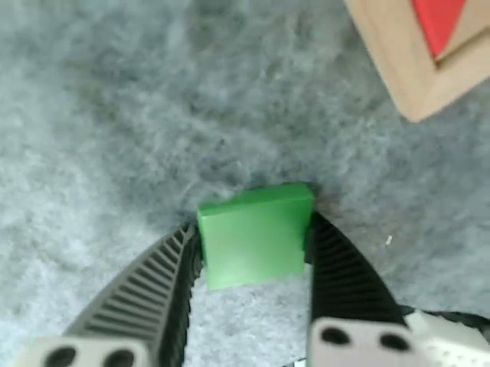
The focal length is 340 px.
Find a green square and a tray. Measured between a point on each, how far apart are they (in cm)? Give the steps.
Green square: at (255, 235), depth ≈ 11.4 cm
Tray: at (397, 61), depth ≈ 8.4 cm
Difference in the image plane ≈ 5.7 cm
Depth difference = 11.4 - 8.4 = 3.0 cm
Distance = sqrt(difference in the image plane^2 + depth difference^2) = sqrt(5.7^2 + 3.0^2) = 6.4 cm
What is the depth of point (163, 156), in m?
0.100
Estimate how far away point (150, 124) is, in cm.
9.4
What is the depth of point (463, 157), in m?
0.115
